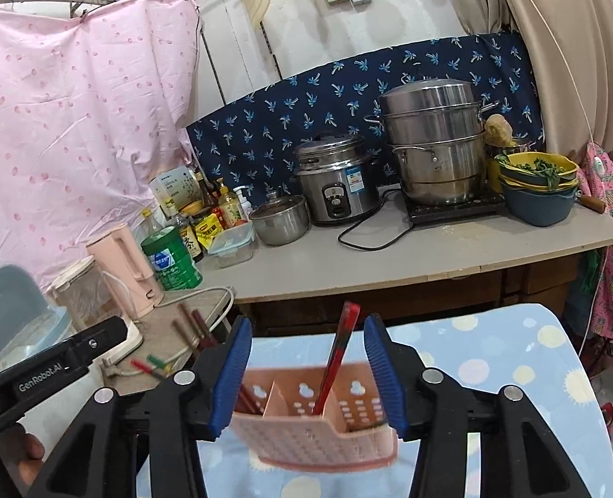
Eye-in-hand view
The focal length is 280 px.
Can you tell how far the surface at (404, 426) is from the camera? Measure in m. Return JSON. -> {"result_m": 0.064}
Need to know the nearer one: the surface at (105, 391) or the surface at (238, 174). Return JSON. -> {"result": "surface at (105, 391)"}
At which pixel can you see the pink perforated utensil holder, and how far away, in m? Return JSON. -> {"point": [320, 443], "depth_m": 0.237}
